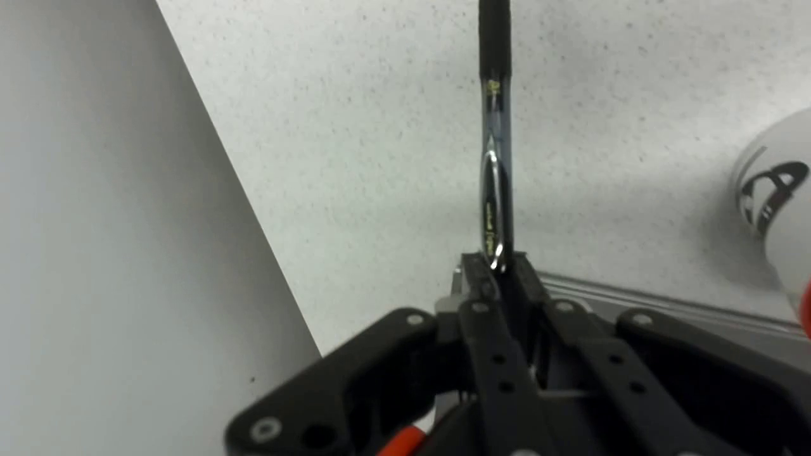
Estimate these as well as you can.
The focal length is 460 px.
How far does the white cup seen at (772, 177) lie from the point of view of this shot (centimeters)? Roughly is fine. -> 23 centimeters.
